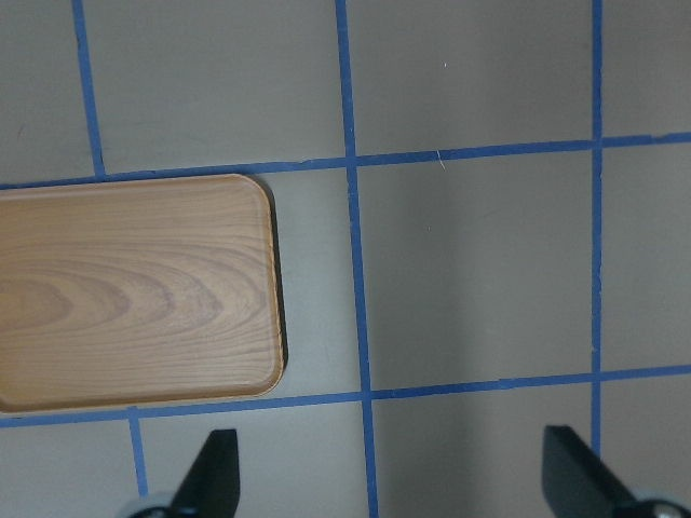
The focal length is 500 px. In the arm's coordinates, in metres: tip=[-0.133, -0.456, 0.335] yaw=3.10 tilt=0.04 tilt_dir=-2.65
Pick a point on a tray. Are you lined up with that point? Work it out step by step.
Tray: pixel (140, 285)
Going straight down, the gripper lands at: (352, 285)
Offset right in the image ≈ -0.212 m
Offset up in the image ≈ 0.005 m
Image right, in the arm's axes = (cos(yaw), sin(yaw)) = (cos(3.10), sin(3.10)) = (-0.999, 0.042)
Image up, in the arm's axes = (-sin(yaw), cos(yaw)) = (-0.042, -0.999)
Move = offset right × image right + offset up × image up = -0.212 × (-0.999, 0.042) + 0.005 × (-0.042, -0.999) = (0.212, -0.014) m
Goal = tip + move = (-0.133, -0.456) + (0.212, -0.014) = (0.079, -0.470) m
Length of the move = √(0.212² + (-0.014)²) = 0.212 m
Lined up (within 0.02 m)? 0.212 ≥ 0.02, so no
